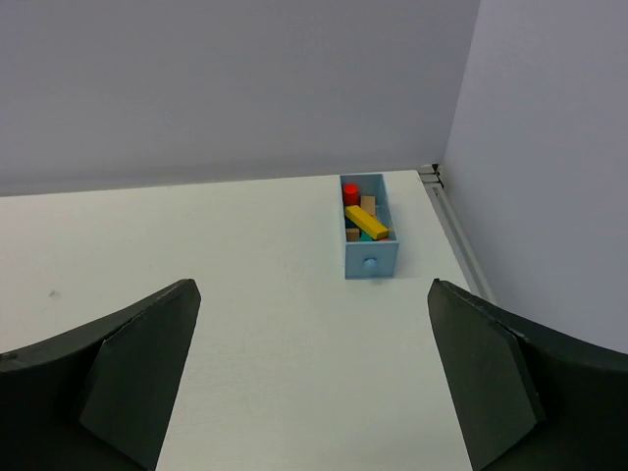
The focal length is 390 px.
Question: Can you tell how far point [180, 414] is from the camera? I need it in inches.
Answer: 17.3 in

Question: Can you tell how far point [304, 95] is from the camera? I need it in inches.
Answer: 26.7 in

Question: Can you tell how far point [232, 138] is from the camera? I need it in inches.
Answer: 28.8 in

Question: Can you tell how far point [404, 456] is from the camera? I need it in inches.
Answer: 15.7 in

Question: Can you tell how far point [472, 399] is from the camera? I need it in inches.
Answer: 4.2 in

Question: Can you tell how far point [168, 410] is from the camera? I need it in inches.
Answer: 4.7 in

